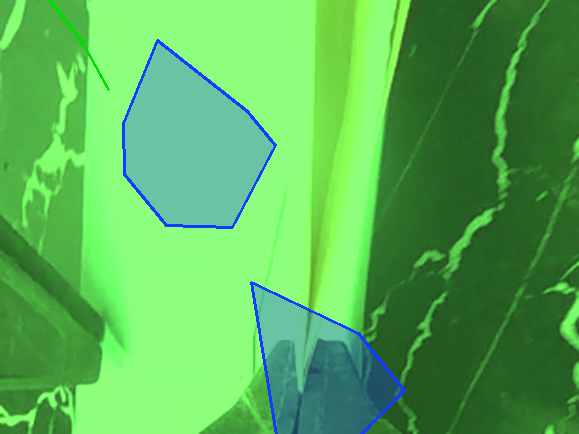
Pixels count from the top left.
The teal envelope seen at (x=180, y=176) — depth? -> approx. 236 millimetres
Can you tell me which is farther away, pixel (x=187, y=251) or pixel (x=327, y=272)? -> pixel (x=187, y=251)
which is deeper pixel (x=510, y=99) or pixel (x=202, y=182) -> pixel (x=202, y=182)
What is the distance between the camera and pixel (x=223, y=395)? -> approx. 234 millimetres
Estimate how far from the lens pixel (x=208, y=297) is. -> approx. 234 millimetres
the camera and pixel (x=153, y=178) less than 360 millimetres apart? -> yes
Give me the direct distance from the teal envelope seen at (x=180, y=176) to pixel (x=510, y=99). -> approx. 105 millimetres
